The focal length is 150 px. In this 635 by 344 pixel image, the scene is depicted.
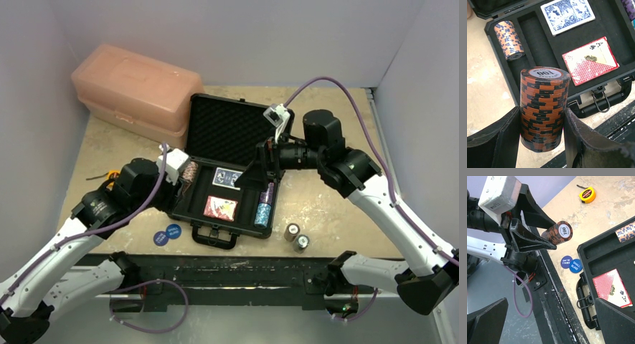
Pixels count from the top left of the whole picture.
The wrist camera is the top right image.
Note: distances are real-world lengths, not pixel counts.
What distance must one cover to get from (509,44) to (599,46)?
0.561ft

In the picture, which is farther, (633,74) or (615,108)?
(615,108)

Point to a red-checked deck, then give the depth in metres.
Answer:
(590, 59), 0.288 metres

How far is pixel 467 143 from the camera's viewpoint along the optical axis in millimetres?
59

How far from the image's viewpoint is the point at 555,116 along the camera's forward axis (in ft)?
0.389

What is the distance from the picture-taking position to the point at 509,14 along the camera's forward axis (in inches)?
11.97

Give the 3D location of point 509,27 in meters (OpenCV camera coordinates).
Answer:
(-0.080, -0.109, 0.289)

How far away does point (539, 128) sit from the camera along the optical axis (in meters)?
0.119

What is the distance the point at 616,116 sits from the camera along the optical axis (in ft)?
1.134

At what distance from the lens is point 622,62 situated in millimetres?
317

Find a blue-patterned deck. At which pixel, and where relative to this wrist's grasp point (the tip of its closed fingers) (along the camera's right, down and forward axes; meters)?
(568, 13), offset (0.042, -0.163, 0.147)

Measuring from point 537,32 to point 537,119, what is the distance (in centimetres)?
24.9

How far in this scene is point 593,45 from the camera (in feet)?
0.947

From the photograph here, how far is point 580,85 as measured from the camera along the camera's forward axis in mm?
293

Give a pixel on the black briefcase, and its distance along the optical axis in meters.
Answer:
(540, 42), 0.321 meters

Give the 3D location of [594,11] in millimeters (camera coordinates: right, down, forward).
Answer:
(87, -144, 300)

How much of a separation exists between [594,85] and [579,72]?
0.040 m

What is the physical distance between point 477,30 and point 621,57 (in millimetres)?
335

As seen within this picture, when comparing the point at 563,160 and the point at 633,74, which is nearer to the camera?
the point at 633,74

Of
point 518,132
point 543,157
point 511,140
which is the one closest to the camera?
point 511,140
